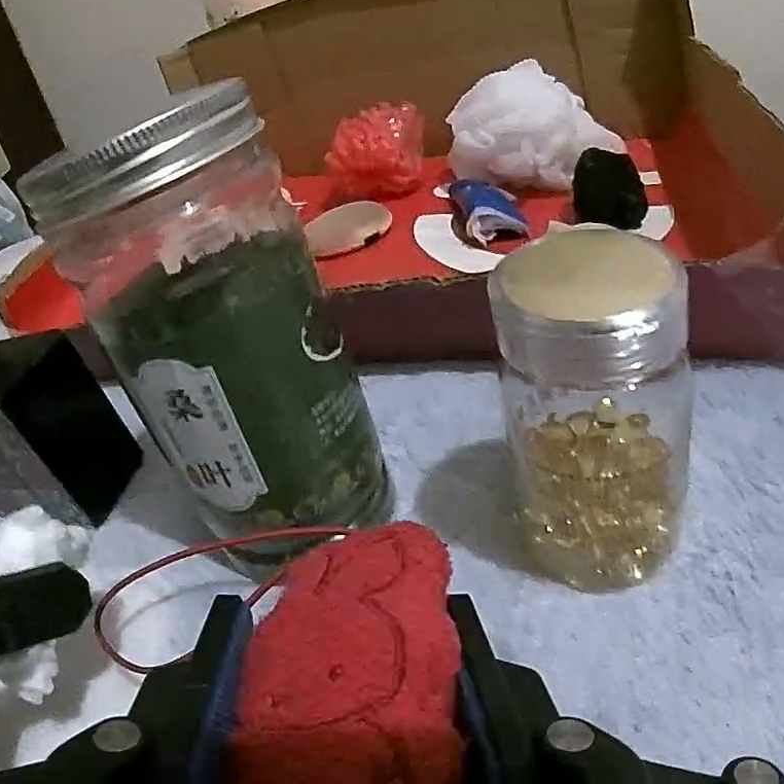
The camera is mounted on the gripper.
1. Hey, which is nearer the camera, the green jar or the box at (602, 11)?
the green jar
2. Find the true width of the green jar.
5.0 cm
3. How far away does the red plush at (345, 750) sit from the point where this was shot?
7.9 cm
